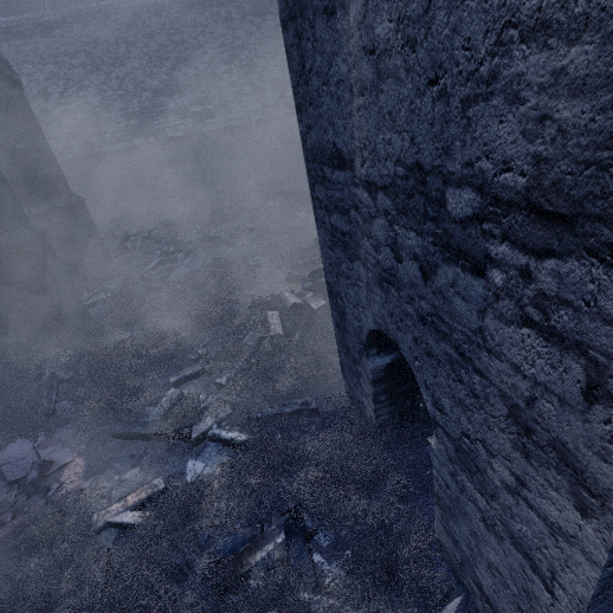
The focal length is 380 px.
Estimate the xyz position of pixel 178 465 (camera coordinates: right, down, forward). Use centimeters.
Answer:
(-160, 200, 464)

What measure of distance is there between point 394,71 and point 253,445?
386cm

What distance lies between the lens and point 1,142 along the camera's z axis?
877cm

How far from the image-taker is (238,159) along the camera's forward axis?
63.5 feet

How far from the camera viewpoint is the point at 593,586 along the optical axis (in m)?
1.41

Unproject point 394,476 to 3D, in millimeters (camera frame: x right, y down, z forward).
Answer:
(878, 1693, 3635)

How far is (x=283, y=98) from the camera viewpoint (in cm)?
1926

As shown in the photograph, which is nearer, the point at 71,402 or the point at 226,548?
the point at 226,548

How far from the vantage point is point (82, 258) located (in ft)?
33.5

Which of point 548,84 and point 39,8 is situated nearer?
point 548,84

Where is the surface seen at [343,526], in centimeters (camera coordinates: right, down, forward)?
(34, 202, 334)

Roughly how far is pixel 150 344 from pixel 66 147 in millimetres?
15259

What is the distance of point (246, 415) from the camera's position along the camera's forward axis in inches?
198

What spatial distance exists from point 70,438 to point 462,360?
571 centimetres

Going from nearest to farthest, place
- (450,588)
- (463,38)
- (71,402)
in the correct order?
(463,38) → (450,588) → (71,402)

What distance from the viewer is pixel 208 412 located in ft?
16.6

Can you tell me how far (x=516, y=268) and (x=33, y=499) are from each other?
560 centimetres

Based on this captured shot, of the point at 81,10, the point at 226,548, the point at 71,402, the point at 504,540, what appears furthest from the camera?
the point at 81,10

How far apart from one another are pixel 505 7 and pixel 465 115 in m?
0.33

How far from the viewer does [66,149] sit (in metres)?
17.5

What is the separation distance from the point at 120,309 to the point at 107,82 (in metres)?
16.1

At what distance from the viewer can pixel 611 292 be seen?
105cm
